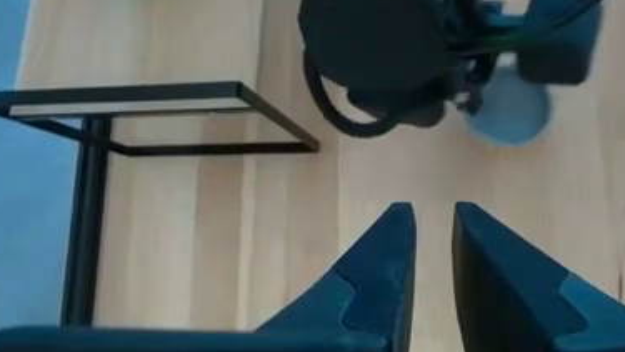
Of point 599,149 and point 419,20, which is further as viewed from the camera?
point 599,149

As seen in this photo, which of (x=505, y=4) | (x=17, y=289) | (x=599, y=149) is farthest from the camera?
(x=17, y=289)

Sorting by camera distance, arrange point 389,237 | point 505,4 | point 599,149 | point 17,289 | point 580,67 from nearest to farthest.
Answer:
point 389,237 < point 580,67 < point 599,149 < point 505,4 < point 17,289

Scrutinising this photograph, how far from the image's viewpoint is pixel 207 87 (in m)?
0.351

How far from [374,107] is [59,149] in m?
1.550

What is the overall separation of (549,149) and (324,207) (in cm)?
20.9

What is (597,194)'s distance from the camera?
0.435 metres

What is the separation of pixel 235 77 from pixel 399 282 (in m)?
0.329

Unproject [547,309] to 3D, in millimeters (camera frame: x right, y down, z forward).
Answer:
(28, 16, 62)

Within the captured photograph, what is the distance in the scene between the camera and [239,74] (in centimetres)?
38.2

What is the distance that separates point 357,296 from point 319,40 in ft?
0.586

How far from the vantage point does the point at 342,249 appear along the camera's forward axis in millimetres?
496

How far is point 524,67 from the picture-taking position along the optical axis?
0.292 metres

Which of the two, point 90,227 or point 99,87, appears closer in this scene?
point 99,87

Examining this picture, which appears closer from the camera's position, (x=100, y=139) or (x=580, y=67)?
(x=580, y=67)

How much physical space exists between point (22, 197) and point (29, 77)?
1.374 meters

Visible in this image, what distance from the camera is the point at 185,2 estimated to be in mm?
406

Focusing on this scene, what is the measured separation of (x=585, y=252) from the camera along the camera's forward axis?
0.433 meters

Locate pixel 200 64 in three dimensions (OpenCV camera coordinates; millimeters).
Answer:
(-78, -80, 393)

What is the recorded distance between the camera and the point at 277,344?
37 millimetres

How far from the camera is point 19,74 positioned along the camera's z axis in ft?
1.429

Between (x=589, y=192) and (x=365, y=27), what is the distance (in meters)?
0.315

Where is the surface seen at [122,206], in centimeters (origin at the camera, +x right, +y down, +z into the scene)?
(-18.6, 2.8, 56.6)
